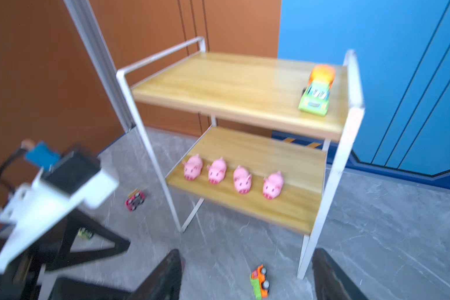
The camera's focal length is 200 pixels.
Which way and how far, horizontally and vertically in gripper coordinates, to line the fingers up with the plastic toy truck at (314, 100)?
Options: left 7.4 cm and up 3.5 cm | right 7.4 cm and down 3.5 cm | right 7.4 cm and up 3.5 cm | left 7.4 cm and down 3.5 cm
right 7.4 cm and up 3.5 cm
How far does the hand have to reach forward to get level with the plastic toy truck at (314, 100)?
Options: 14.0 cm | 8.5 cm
14.0 cm
